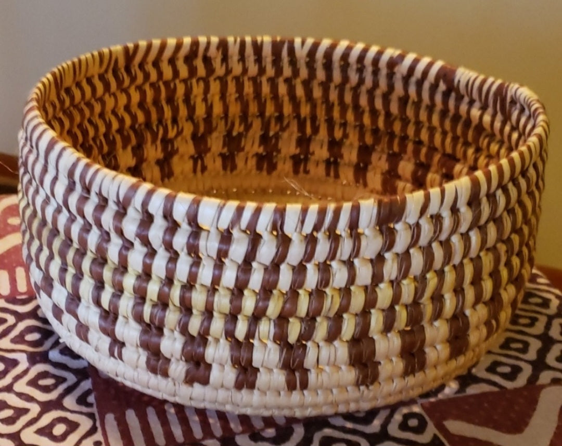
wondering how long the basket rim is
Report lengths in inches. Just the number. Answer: 8.7
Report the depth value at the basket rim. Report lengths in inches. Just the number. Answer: 16.2
